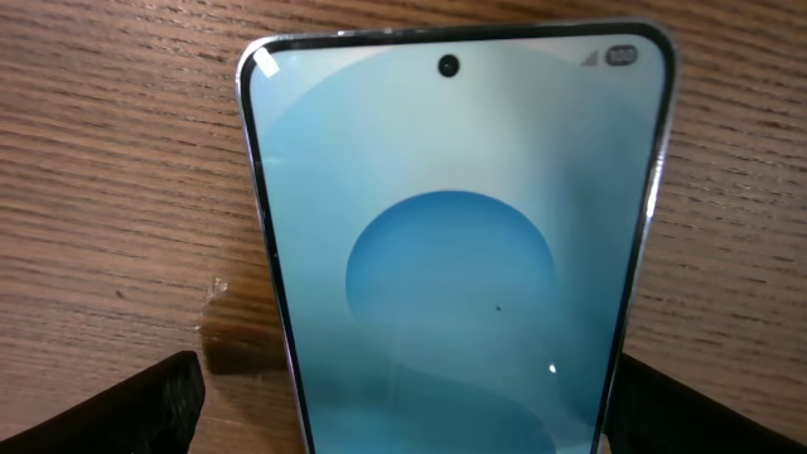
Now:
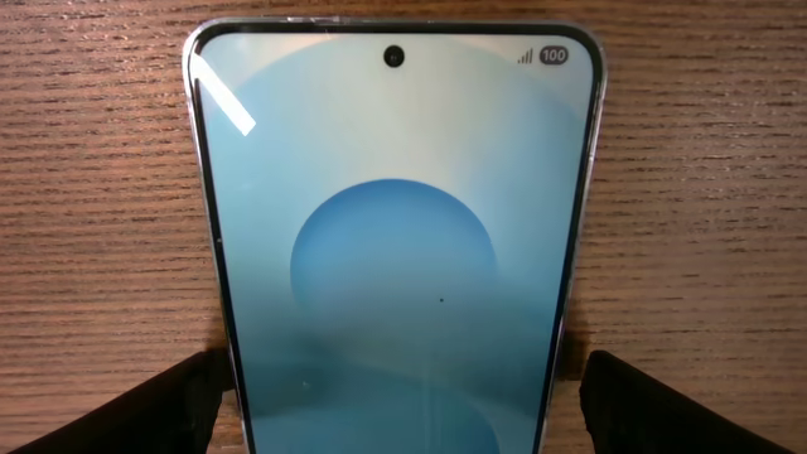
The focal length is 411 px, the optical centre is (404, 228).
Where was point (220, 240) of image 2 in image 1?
moved
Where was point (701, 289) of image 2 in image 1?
[788, 278]
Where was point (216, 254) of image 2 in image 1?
moved
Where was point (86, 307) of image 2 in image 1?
[120, 149]
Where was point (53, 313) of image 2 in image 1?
[81, 149]
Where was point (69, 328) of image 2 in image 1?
[96, 171]
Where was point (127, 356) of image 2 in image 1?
[153, 217]
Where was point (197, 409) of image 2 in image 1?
on the gripper
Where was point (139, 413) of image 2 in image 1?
on the gripper
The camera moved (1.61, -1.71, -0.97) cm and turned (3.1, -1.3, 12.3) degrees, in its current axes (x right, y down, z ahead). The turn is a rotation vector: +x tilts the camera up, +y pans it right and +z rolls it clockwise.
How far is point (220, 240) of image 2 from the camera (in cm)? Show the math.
In image 1: it moved, so can't triangulate
Estimated depth ~ 8.3 cm
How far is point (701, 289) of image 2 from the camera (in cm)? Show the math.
In image 1: (788, 278)
Lens distortion: small
With the camera's turn undone = (788, 278) rotated by (-3.1, 1.3, -12.3) degrees = (811, 216)
Disparity in x = 811 - 701 = 110 px
Pixels from centre = 811 - 404 = 407 px
Depth = (focal length * move right - pixels from centre * move ahead) / disparity = (411 * 1.61 - 407 * (-0.97)) / 110 = (661.71 - (-394.79)) / 110 = 1056.5 / 110 = 9.6 cm
